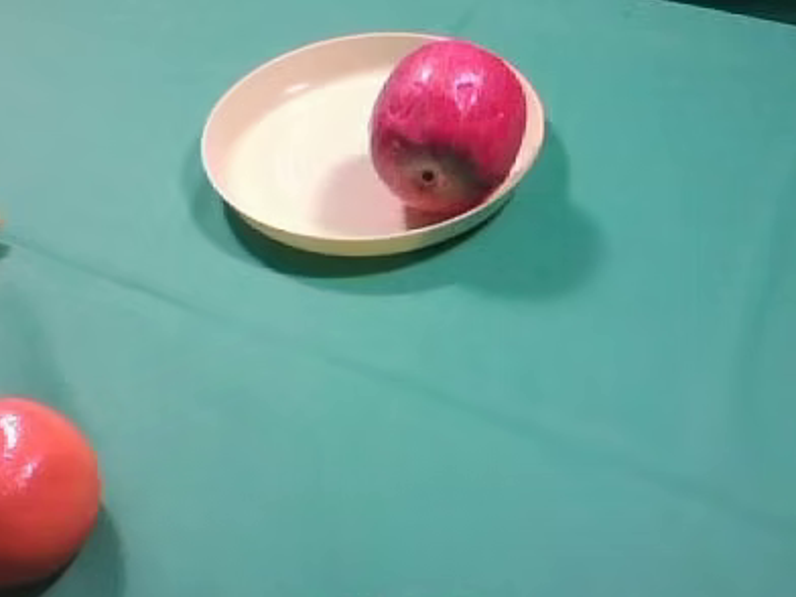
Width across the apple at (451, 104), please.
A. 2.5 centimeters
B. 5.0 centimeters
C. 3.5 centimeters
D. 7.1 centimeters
D.
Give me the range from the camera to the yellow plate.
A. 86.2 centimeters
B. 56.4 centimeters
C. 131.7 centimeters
B.
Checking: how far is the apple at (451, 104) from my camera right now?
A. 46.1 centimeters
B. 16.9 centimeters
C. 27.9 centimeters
A.
